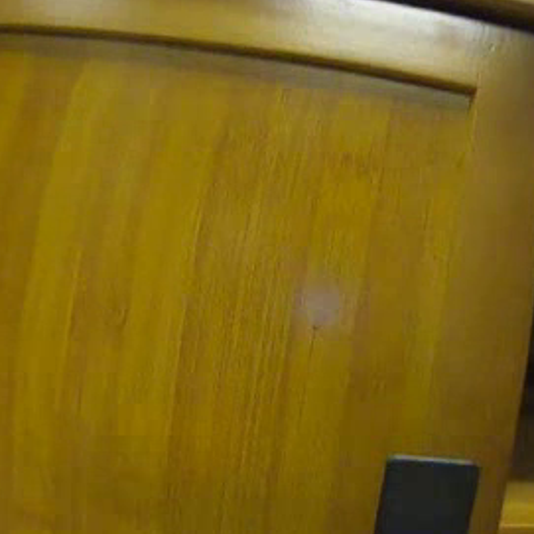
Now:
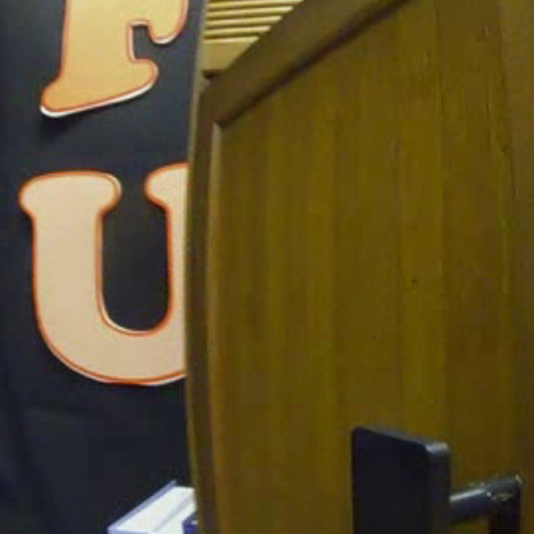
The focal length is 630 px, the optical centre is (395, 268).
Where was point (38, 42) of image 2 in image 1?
out of view
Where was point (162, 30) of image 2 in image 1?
out of view
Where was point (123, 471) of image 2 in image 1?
out of view
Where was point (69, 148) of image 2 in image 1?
out of view
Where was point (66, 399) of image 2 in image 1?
out of view
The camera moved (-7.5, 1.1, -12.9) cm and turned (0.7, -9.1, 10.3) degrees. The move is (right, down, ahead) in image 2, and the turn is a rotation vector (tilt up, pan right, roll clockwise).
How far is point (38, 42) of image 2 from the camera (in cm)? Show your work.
Match in image 1: out of view, so can't triangulate
Depth ≈ 75.0 cm
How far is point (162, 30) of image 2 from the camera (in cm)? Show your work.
Match in image 1: out of view, so can't triangulate
Depth ≈ 74.5 cm
